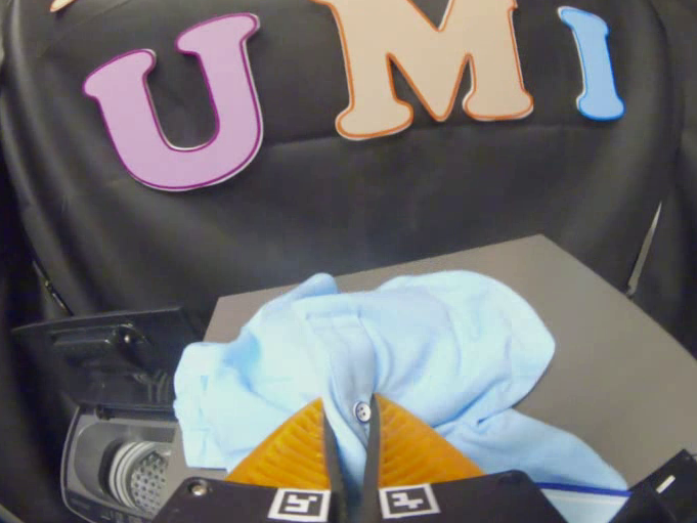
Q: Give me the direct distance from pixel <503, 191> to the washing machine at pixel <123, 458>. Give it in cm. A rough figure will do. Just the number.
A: 88
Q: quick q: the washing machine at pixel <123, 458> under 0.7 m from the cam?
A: Yes.
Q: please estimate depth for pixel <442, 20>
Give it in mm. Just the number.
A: 354
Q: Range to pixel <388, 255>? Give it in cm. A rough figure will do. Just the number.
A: 59
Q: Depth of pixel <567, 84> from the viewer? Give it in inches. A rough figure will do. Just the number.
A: 17
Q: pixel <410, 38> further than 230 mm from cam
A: Yes.
